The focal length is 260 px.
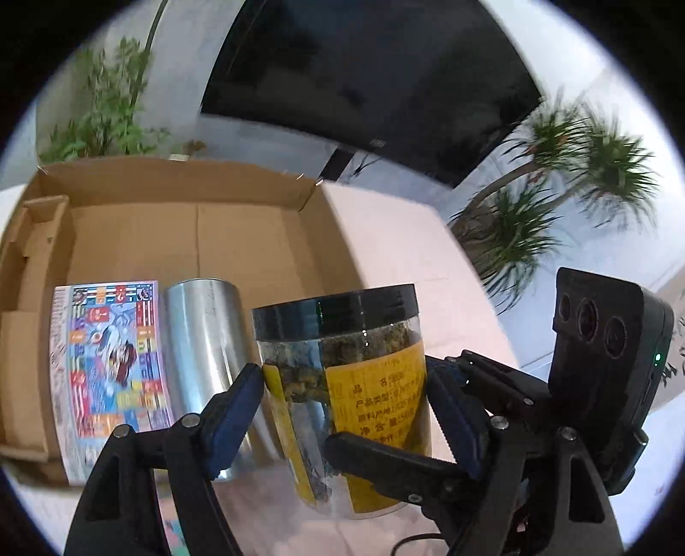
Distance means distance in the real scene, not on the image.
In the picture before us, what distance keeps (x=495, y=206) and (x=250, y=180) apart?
1.211 meters

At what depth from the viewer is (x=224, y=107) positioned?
0.491 meters

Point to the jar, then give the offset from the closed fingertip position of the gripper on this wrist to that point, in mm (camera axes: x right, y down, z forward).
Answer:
(342,397), offset (0, 2, -42)

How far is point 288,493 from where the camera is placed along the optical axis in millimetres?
222

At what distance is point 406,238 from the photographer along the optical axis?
60.8 centimetres

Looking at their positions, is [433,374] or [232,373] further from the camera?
[232,373]

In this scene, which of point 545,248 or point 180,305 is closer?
point 180,305

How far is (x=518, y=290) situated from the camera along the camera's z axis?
3.738 feet

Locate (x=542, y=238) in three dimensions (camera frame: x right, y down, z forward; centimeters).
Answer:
(100.7, -28.6, 103.2)

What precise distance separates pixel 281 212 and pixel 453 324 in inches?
16.18

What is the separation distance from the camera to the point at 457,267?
0.685 metres

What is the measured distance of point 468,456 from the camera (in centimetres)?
6.3

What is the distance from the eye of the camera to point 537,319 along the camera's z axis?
1.312 meters

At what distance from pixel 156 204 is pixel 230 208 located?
0.117 m

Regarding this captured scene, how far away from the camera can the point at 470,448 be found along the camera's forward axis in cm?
6.4

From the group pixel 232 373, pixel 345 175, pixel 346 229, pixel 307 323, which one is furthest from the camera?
pixel 345 175

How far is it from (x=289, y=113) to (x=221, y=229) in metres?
0.471

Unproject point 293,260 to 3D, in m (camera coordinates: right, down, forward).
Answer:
(-0.072, -0.049, 0.374)

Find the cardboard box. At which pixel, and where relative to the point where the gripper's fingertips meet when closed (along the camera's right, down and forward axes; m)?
(192,239), offset (-0.197, -0.108, 0.170)
